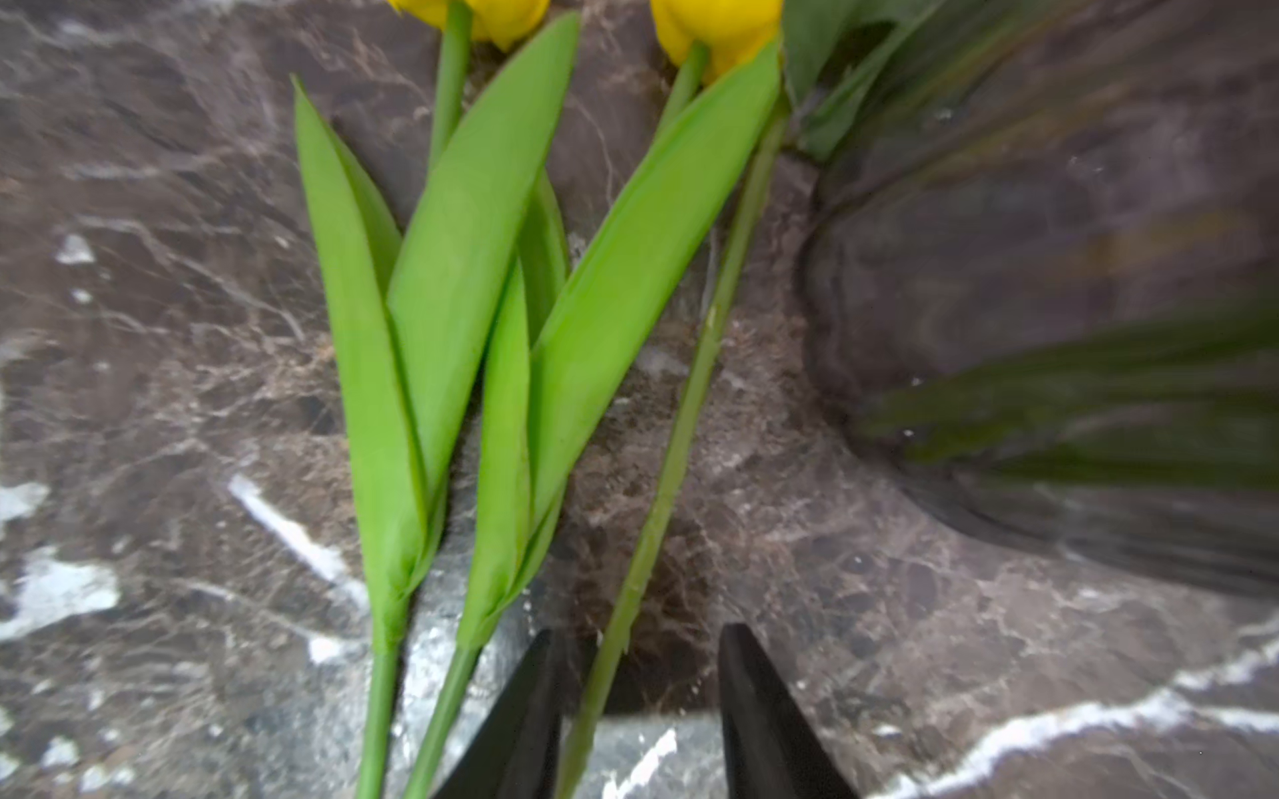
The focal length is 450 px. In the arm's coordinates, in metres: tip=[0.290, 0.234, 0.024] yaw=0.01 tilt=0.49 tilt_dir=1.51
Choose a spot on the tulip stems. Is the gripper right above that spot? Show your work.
Tulip stems: pixel (377, 691)
Spot straight below the gripper: (636, 630)
Gap right in the image ~ -0.059 m
Gap up in the image ~ -0.011 m
Image right, in the arm's axes = (cos(yaw), sin(yaw)) = (cos(0.01), sin(0.01)) = (1.000, 0.010)
Image up, in the arm's axes = (-sin(yaw), cos(yaw)) = (-0.010, 1.000)
Move = gap right * image right + gap up * image up = -0.059 * (1.000, 0.010) + (-0.011) * (-0.010, 1.000) = (-0.059, -0.012) m
New position = tip + move = (0.290, 0.234) + (-0.059, -0.012) = (0.231, 0.222) m
Length of the move = sqrt((-0.059)**2 + (-0.012)**2) = 0.060 m
Lined up (within 0.02 m)? 0.060 >= 0.02, so no
